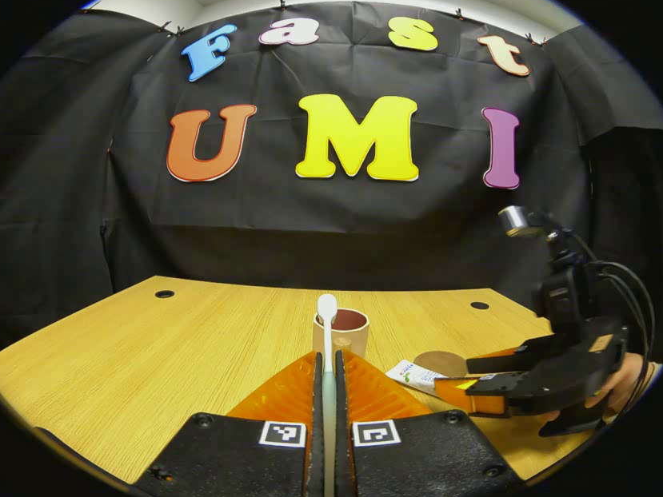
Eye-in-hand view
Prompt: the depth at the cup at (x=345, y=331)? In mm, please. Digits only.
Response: 263

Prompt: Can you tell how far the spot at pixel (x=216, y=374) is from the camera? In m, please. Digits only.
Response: 0.281

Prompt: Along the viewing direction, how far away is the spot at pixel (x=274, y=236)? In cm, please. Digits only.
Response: 65.2

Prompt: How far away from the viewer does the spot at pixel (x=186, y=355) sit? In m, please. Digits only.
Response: 0.307

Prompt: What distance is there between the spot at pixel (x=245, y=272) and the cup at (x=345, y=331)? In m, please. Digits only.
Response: 0.483

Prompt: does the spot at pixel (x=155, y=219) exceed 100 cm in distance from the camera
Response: No.

